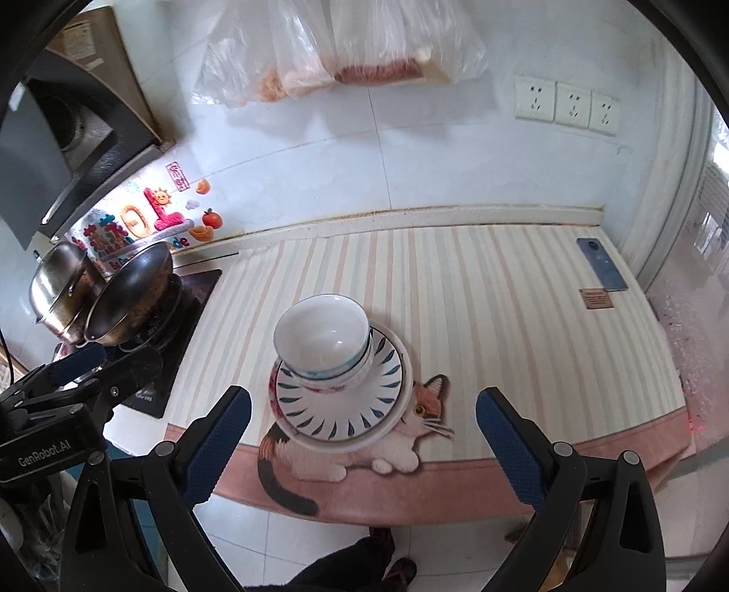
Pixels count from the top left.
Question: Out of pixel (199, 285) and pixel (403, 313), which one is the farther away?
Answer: Pixel (199, 285)

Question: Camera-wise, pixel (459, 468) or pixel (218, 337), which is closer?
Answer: Pixel (459, 468)

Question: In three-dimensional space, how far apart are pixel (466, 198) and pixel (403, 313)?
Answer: Roughly 0.301 metres

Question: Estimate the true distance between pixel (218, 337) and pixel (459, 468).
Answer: Roughly 0.495 metres

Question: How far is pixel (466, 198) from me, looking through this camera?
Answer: Roughly 0.543 metres

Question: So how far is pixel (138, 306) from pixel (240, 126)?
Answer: Roughly 0.403 metres

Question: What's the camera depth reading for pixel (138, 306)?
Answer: Roughly 0.410 metres

